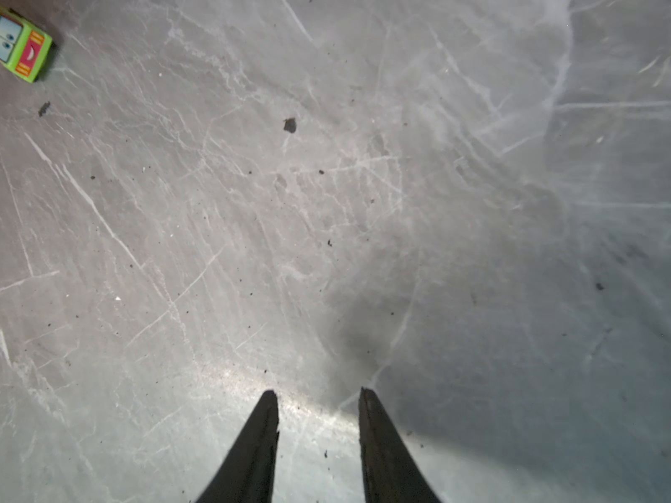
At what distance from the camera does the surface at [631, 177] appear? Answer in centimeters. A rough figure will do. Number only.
12
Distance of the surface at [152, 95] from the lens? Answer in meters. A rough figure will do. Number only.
0.15
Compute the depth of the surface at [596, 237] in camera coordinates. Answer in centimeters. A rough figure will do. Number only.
12
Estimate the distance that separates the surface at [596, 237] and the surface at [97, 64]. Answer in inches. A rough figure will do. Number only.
11
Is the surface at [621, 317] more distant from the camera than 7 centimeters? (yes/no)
yes
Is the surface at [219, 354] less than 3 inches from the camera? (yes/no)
no
